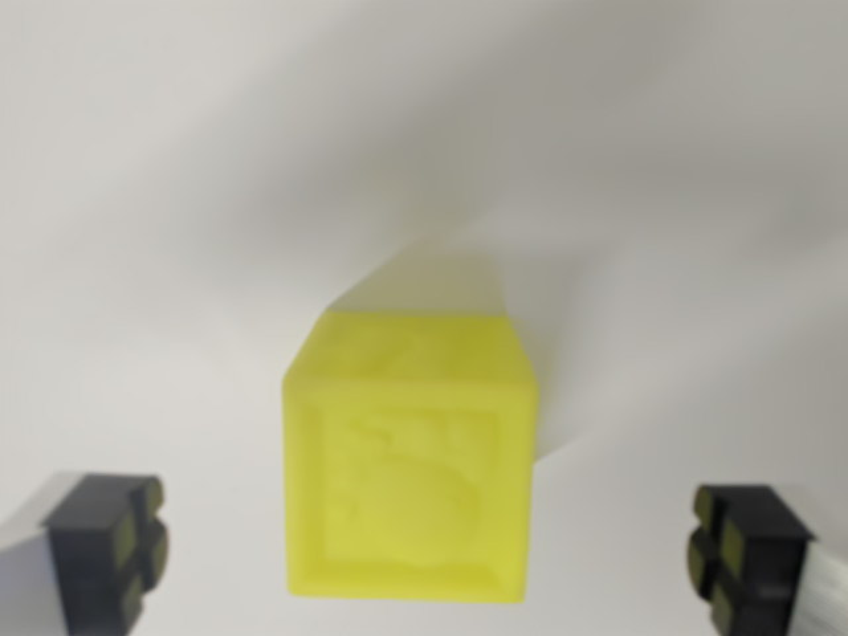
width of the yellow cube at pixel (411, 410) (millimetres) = 53
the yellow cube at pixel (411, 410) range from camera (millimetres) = 143
